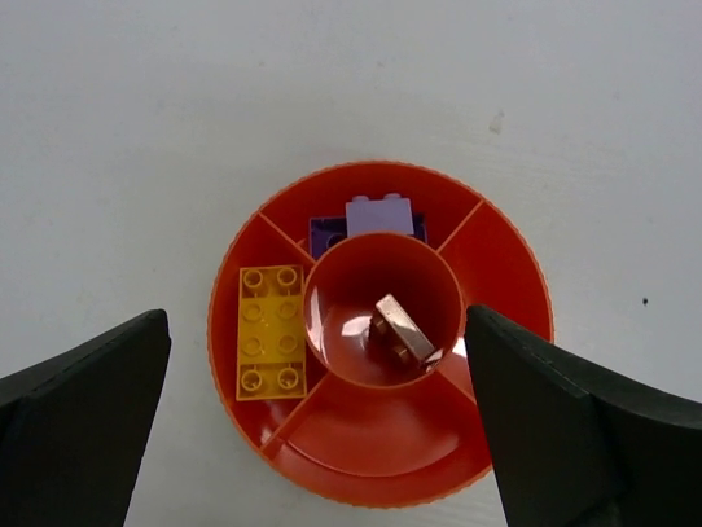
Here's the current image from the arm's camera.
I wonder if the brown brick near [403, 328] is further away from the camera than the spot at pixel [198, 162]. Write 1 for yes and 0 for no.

0

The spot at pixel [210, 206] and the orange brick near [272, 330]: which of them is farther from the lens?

The farther one is the spot at pixel [210, 206].

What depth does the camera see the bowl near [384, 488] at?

It's roughly 21.6 cm from the lens.

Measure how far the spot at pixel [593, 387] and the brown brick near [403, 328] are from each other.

My estimate is 12.7 cm.

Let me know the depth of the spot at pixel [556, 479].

It's about 9.1 cm away.

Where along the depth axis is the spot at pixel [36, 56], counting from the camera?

It's about 37.1 cm away.

